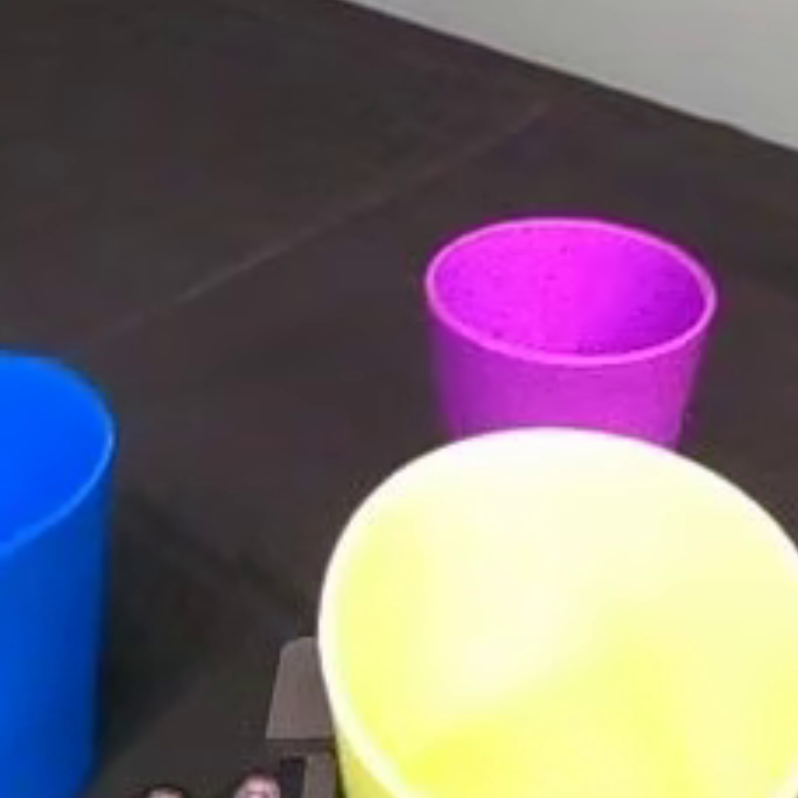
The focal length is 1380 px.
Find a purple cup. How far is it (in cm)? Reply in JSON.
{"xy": [568, 316], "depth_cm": 34.5}
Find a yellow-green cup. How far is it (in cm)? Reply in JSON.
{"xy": [575, 638], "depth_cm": 18.6}
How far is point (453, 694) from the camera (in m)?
0.187
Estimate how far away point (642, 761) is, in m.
0.188
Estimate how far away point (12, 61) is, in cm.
61.6
